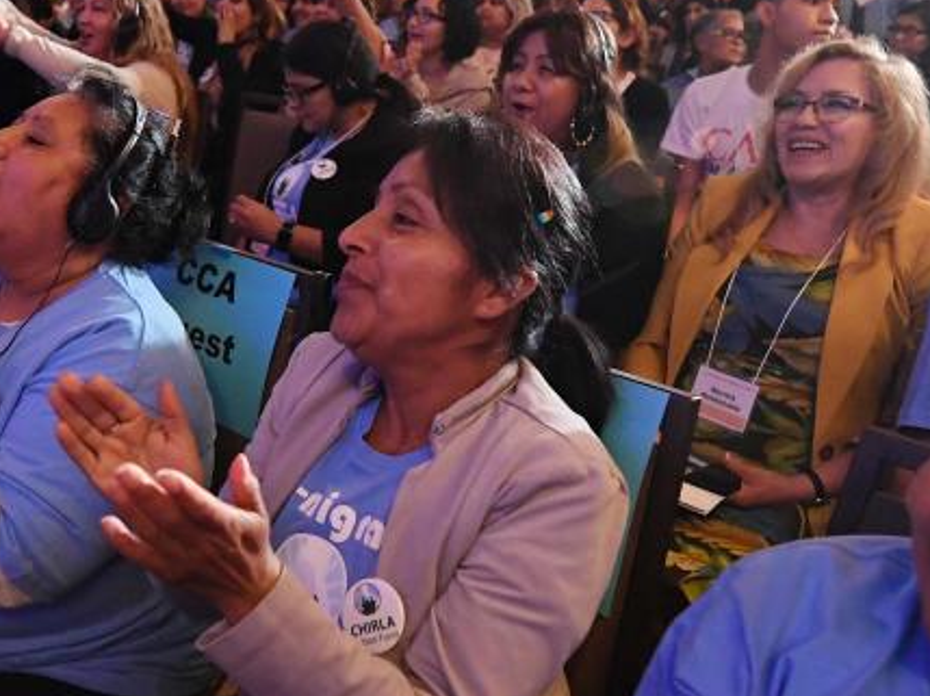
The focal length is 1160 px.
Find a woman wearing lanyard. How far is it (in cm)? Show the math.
Pixel: (798, 300)
Edge pixels: (699, 595), (881, 48)
Apparent size = sqrt((881 - 699)^2 + (595 - 48)^2) = 576 px
Physical size ≈ 81.8 cm
Distance = focal length * physical size / apparent size = 1160 * 81.8 / 576 = 164.7 cm
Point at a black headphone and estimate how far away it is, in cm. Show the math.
Pixel: (113, 181)
Edge pixels: (79, 246), (146, 105)
Apparent size = sqrt((146 - 79)^2 + (246 - 105)^2) = 156 px
Physical size ≈ 18.4 cm
Distance = focal length * physical size / apparent size = 1160 * 18.4 / 156 = 136.8 cm
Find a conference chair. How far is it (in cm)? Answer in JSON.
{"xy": [623, 610], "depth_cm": 119.6}
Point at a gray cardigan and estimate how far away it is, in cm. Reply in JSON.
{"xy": [460, 638], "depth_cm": 99.1}
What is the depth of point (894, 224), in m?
1.63
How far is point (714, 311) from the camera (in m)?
1.75
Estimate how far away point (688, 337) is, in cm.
176.3
